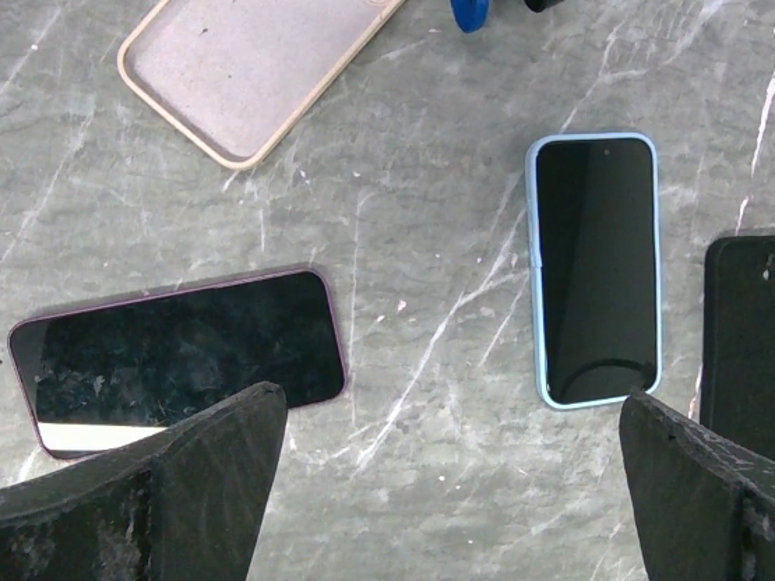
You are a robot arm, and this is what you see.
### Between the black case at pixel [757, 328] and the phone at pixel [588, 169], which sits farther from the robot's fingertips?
the black case

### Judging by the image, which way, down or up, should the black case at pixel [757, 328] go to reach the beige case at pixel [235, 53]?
up

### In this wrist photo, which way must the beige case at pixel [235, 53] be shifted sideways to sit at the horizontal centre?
right

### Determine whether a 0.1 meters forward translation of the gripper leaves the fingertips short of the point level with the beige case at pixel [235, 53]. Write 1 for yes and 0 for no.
1

